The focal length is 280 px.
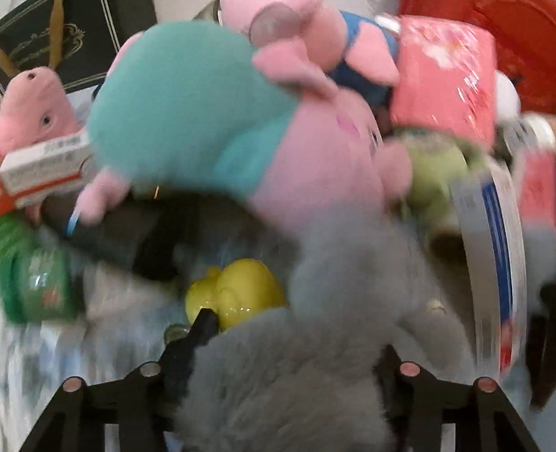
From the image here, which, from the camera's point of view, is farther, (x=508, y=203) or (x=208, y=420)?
(x=508, y=203)

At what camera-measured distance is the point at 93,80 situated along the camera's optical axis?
0.279 metres

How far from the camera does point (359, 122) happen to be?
151mm

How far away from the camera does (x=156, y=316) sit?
153 millimetres

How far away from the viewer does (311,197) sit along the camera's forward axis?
0.127m

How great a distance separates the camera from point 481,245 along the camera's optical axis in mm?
120

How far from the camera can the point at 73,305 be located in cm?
10.9

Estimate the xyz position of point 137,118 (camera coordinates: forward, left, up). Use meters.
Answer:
(0.106, 0.062, 0.049)

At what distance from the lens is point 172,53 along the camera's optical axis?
0.102m

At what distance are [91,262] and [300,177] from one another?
0.423 feet

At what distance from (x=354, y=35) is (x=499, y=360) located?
244mm

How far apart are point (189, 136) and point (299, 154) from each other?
0.049 m

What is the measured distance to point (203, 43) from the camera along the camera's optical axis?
0.342 ft

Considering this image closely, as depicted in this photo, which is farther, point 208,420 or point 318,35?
point 318,35

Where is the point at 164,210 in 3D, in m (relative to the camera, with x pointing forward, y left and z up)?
(0.114, 0.050, 0.007)

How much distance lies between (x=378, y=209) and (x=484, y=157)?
0.118m

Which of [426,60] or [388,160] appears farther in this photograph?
[426,60]

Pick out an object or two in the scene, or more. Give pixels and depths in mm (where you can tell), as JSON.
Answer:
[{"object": "grey fluffy plush", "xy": [292, 414]}, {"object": "green bottle", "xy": [34, 283]}, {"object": "yellow duck", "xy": [242, 292]}, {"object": "teal-and-pink pig plush", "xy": [197, 120], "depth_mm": 110}]
